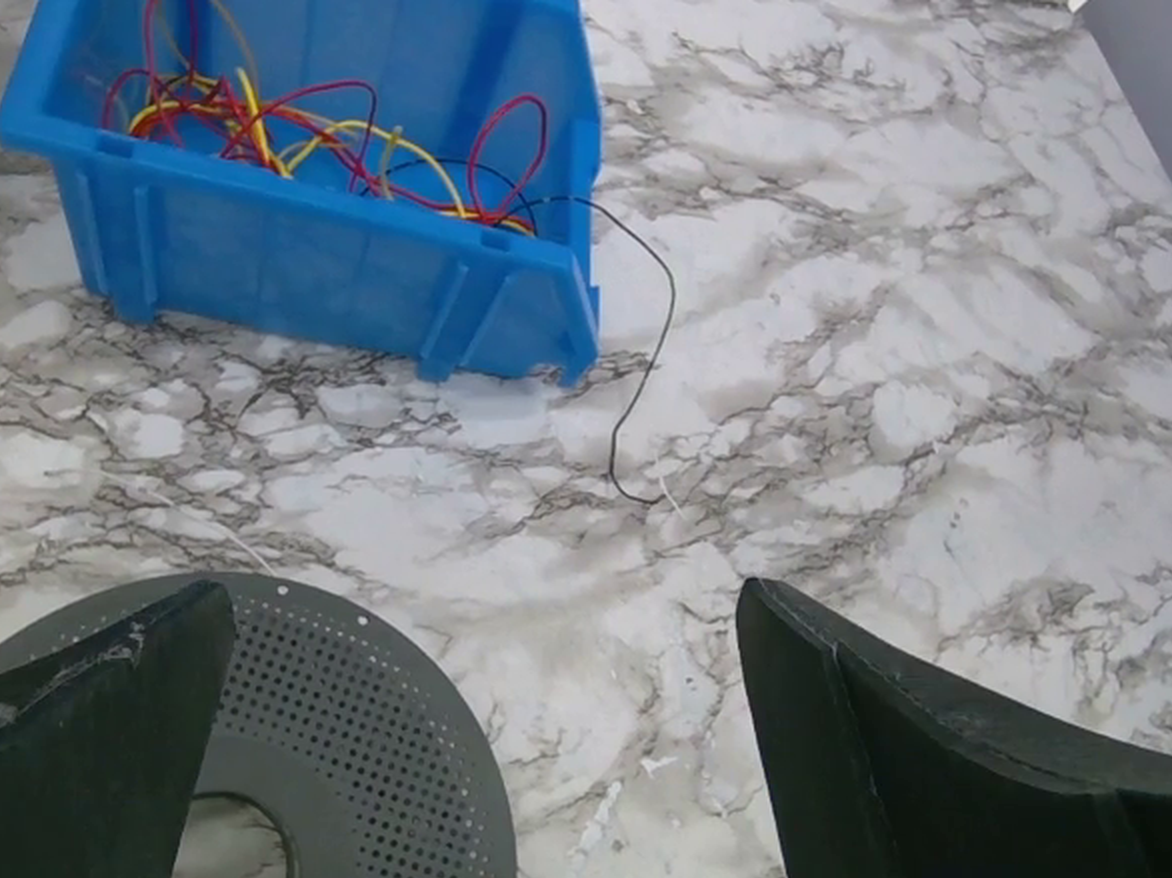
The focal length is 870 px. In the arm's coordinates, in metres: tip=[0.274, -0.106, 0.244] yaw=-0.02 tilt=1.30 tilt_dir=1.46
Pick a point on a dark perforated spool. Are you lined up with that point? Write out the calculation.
Dark perforated spool: at (349, 745)
Spot straight below the gripper: (347, 734)
Gap right in the image ~ 0.000 m
Gap up in the image ~ -0.004 m
Image right, in the arm's axes = (cos(yaw), sin(yaw)) = (cos(-0.02), sin(-0.02)) = (1.000, -0.020)
Image up, in the arm's axes = (-sin(yaw), cos(yaw)) = (0.020, 1.000)
Move = gap right * image right + gap up * image up = 0.000 * (1.000, -0.020) + (-0.004) * (0.020, 1.000) = (0.000, -0.004) m
Target = tip + move = (0.274, -0.106) + (0.000, -0.004) = (0.274, -0.110) m
Length of the move = sqrt(0.000**2 + (-0.004)**2) = 0.004 m
Lined up (within 0.02 m)? 0.004 < 0.02, so yes
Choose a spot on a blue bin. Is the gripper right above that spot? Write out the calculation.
Blue bin: at (295, 259)
Spot straight below the gripper: (347, 734)
Gap right in the image ~ -0.038 m
Gap up in the image ~ 0.181 m
Image right, in the arm's axes = (cos(yaw), sin(yaw)) = (cos(-0.02), sin(-0.02)) = (1.000, -0.020)
Image up, in the arm's axes = (-sin(yaw), cos(yaw)) = (0.020, 1.000)
Move = gap right * image right + gap up * image up = -0.038 * (1.000, -0.020) + 0.181 * (0.020, 1.000) = (-0.034, 0.182) m
Target = tip + move = (0.274, -0.106) + (-0.034, 0.182) = (0.240, 0.076) m
Length of the move = sqrt((-0.034)**2 + 0.182**2) = 0.185 m
Lined up (within 0.02 m)? 0.185 >= 0.02, so no
